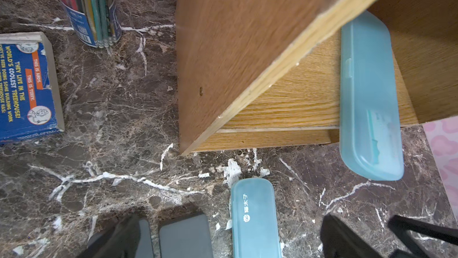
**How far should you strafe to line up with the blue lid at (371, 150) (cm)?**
right by 14.4

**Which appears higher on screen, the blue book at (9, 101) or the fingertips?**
The blue book at (9, 101).

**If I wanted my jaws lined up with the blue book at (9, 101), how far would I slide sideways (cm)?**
left by 26.8

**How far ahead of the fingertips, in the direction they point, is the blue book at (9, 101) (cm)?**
15.6

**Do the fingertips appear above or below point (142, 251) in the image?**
Above.

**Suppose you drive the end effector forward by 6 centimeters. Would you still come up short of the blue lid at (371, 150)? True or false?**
True.

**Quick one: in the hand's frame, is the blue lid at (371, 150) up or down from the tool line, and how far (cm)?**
down by 2.9

